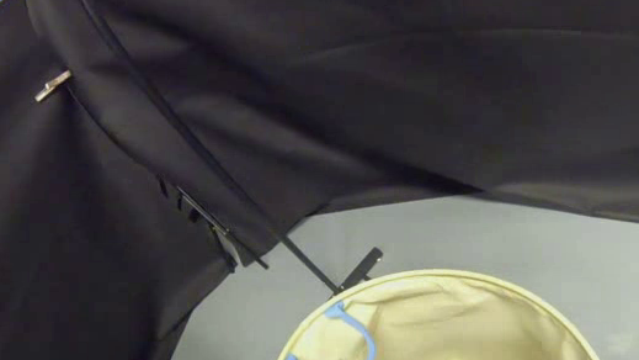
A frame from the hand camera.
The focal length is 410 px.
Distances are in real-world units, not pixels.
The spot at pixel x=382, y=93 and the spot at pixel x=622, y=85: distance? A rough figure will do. 18 inches.
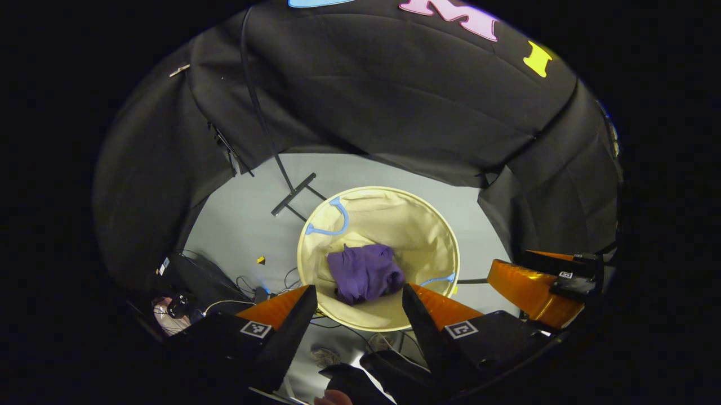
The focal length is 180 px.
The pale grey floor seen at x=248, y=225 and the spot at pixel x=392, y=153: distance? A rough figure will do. 30 inches.
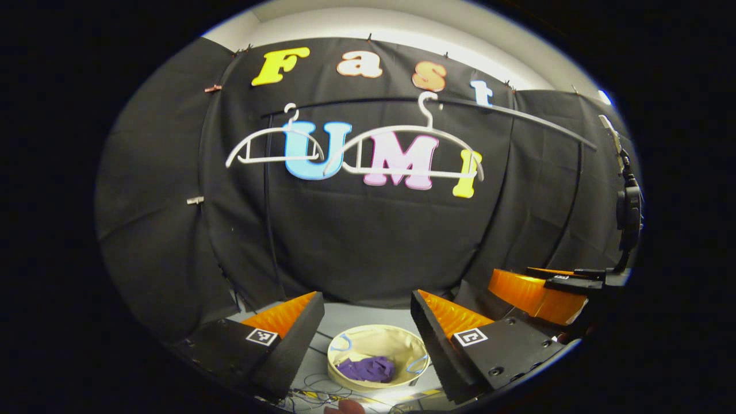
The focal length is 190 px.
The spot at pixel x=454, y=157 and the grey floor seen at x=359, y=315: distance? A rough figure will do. 45 inches.
